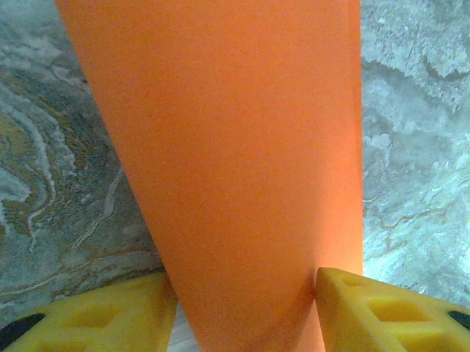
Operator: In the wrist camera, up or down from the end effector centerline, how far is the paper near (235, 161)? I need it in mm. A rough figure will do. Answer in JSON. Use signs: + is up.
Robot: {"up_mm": 43}
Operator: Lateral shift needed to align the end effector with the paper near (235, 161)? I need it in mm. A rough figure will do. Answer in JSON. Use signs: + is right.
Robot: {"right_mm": -2}
